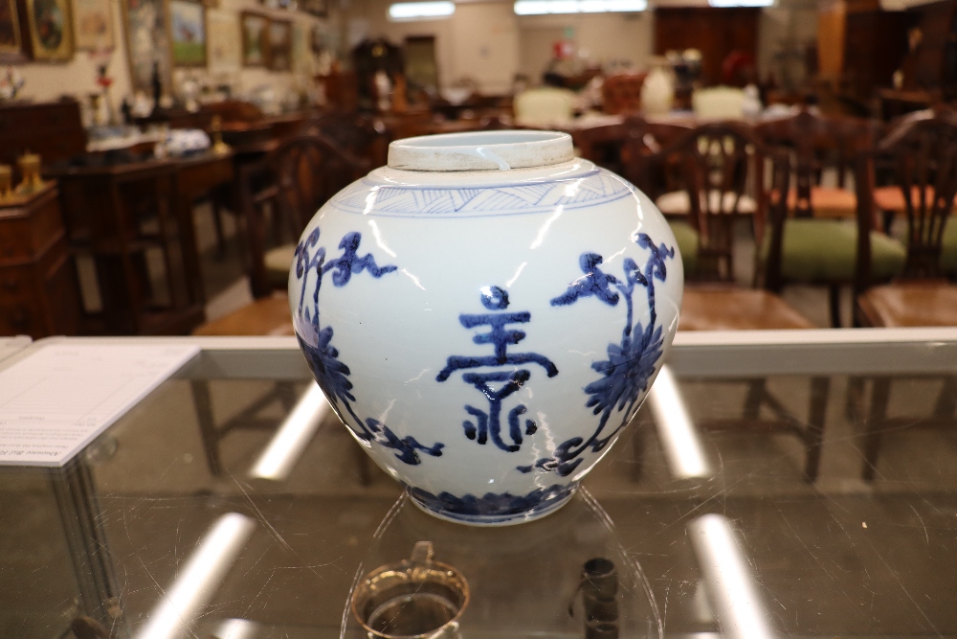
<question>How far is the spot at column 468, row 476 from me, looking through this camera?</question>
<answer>About 1461 millimetres from the camera.</answer>
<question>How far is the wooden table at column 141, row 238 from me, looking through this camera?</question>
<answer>About 4391 millimetres from the camera.</answer>
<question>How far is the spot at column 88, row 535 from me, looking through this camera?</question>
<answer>About 1547 millimetres from the camera.</answer>
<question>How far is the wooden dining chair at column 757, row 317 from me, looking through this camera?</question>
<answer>About 2532 millimetres from the camera.</answer>
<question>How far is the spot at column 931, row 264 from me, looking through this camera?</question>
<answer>About 2952 millimetres from the camera.</answer>
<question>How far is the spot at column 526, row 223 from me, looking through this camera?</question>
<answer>About 1354 millimetres from the camera.</answer>
